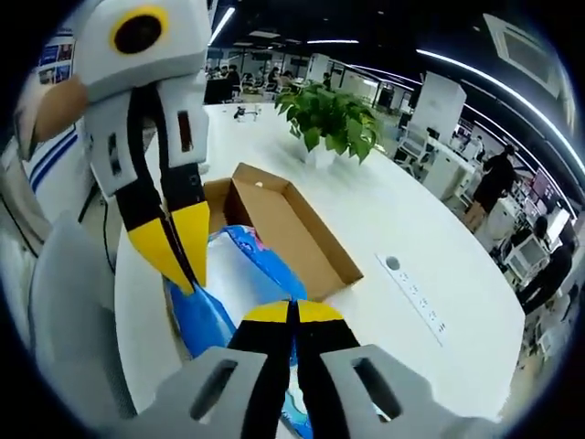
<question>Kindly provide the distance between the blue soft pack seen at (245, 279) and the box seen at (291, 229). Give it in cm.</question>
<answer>26.0 cm.</answer>
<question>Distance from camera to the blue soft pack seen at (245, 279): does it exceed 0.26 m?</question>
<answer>Nope.</answer>
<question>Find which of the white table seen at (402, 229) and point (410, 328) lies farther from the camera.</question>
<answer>The white table seen at (402, 229).</answer>
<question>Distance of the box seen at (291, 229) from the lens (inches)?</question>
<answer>15.0 in.</answer>
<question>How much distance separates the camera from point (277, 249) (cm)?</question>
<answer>29.5 cm.</answer>
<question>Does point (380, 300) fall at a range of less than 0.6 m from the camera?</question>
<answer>Yep.</answer>
